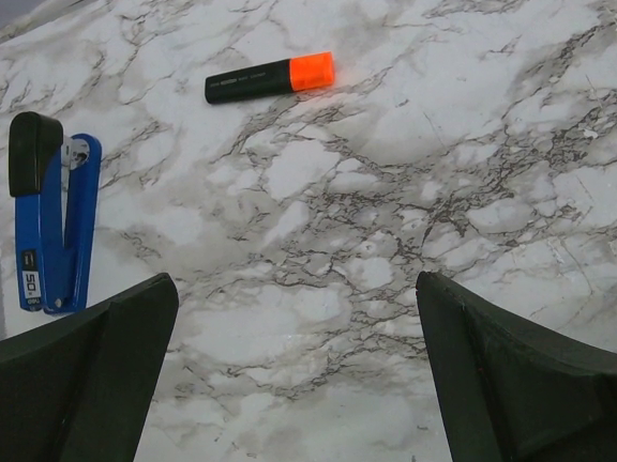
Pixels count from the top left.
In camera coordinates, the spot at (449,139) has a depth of 296 mm.
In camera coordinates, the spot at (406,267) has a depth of 280 mm.
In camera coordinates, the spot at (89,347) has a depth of 92 mm.
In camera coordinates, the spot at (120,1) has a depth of 404 mm.
